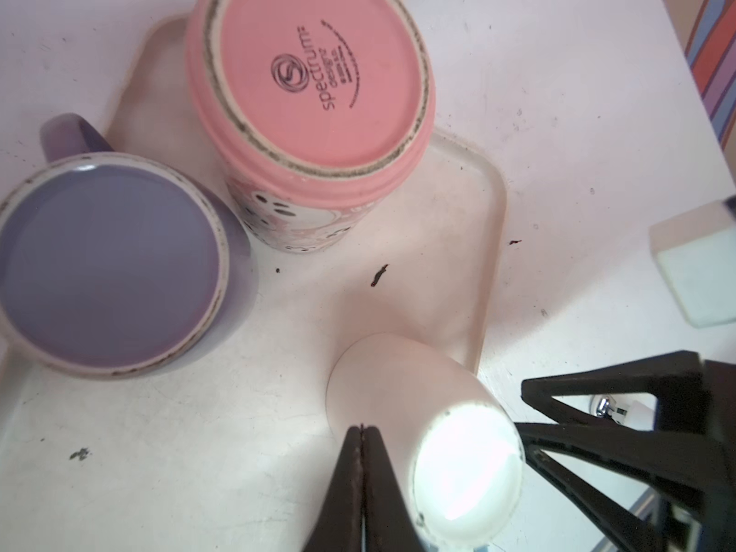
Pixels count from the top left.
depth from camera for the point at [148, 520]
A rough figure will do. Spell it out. Seventeen centimetres
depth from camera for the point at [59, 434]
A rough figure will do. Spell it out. Sixteen centimetres
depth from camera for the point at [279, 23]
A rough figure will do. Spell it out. Ten centimetres
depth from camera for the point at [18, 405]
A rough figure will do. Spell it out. Sixteen centimetres
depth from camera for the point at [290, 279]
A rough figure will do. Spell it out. Twenty-one centimetres
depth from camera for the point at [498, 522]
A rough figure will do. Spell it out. Twelve centimetres
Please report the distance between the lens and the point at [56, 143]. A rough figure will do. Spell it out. Twelve centimetres
